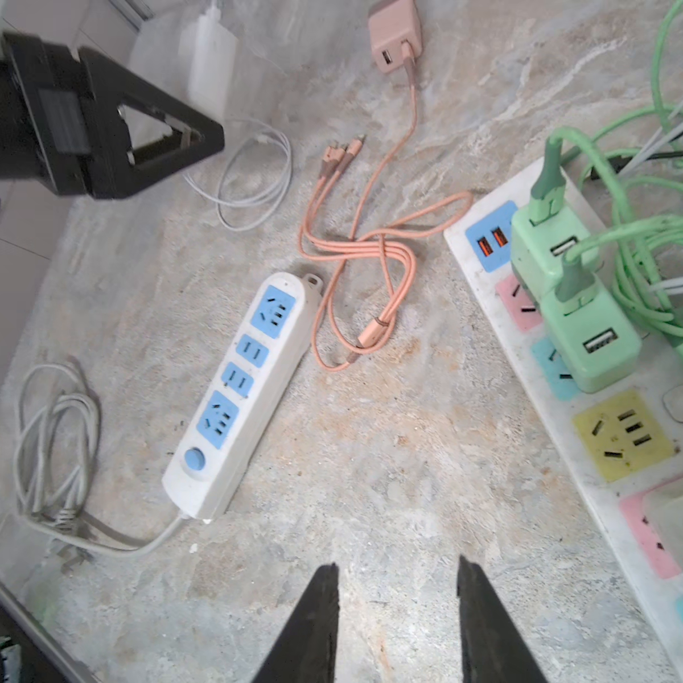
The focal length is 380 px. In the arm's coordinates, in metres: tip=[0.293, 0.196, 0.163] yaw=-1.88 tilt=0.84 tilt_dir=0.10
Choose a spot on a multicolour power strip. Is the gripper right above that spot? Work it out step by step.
Multicolour power strip: at (609, 426)
Going straight down, the gripper lands at: (496, 528)
Error right in the picture: about 0.065 m
Error up in the picture: about 0.049 m
Picture right, in the arm's axes = (cos(yaw), sin(yaw)) = (cos(-1.88), sin(-1.88)) = (-0.304, -0.953)
Picture up, in the arm's axes = (-sin(yaw), cos(yaw)) = (0.953, -0.304)
Move = error right * picture right + error up * picture up = 0.065 * (-0.304, -0.953) + 0.049 * (0.953, -0.304) = (0.027, -0.077) m
Goal = tip + move = (0.293, 0.196) + (0.027, -0.077) = (0.320, 0.119) m
Length of the move = sqrt(0.027^2 + (-0.077)^2) = 0.082 m
Lined up (within 0.02 m)? 0.082 >= 0.02, so no
